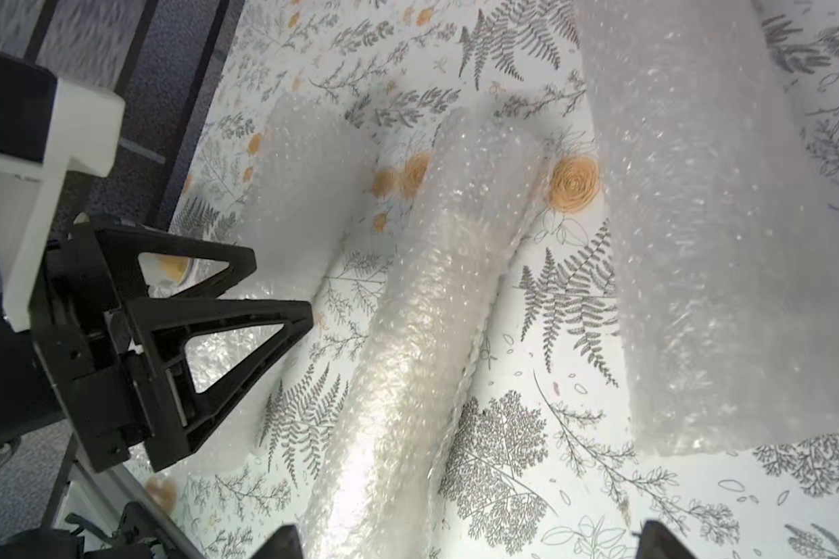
When laying out callouts, which side of the thicker roll, left or right, is farther from the gripper?
1: left 2: right
2: right
Would shifting the thicker roll a little to the left in the picture bring it closer to the narrow tube there?
1: yes 2: no
1: yes
